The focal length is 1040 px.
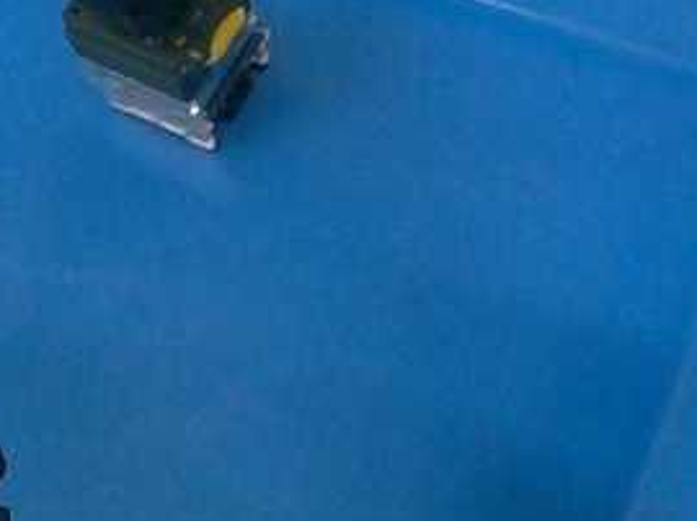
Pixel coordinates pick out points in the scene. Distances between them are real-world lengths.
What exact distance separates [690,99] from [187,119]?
4.68 inches

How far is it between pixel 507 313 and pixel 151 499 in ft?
0.293

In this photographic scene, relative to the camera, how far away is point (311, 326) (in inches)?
9.41

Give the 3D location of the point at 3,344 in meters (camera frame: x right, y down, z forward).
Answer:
(-0.082, 0.020, 0.246)

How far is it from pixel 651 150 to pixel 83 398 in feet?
0.473

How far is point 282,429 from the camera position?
231 millimetres

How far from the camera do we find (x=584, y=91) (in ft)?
0.829

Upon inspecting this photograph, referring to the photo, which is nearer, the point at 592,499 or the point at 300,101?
the point at 592,499

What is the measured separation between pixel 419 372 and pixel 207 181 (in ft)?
0.231

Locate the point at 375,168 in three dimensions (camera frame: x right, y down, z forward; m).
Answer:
(0.007, -0.022, 0.251)

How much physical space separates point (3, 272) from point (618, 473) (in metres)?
0.151

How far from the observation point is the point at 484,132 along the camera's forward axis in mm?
252

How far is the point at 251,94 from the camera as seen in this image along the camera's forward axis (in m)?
0.262

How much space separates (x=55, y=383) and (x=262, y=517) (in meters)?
0.059

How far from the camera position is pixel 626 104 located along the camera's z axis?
0.821ft

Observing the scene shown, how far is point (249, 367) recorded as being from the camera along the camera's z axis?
237 mm

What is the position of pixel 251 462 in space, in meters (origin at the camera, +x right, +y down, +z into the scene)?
(-0.021, 0.045, 0.229)

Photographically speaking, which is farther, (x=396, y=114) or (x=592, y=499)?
(x=396, y=114)

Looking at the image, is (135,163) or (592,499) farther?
(135,163)

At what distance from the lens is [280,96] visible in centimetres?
26.1

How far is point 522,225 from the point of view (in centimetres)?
24.3
